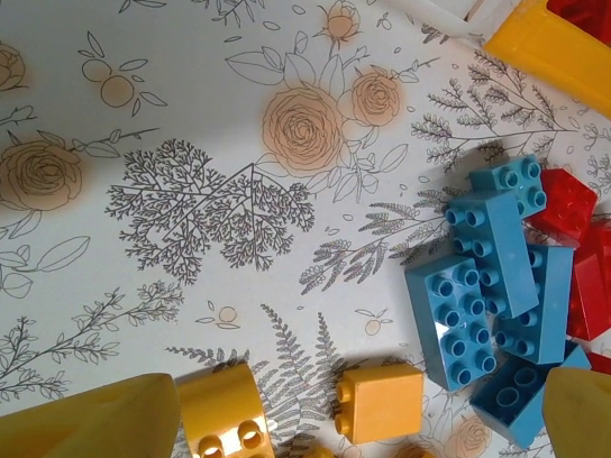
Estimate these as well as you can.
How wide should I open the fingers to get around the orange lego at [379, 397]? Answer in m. 0.041 m
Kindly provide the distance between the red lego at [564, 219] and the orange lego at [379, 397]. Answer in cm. 14.4 cm
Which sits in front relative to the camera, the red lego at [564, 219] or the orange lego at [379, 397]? the orange lego
